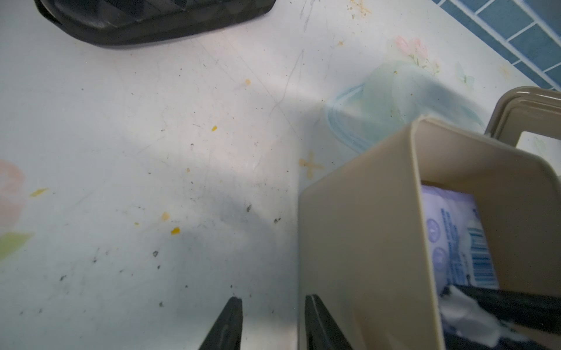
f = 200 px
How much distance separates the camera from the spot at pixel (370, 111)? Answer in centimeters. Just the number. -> 20.4
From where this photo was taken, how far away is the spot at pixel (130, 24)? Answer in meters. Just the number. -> 0.111
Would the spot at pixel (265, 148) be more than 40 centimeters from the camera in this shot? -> No.
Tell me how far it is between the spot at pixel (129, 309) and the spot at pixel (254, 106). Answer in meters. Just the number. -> 0.145
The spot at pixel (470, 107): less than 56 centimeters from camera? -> Yes.
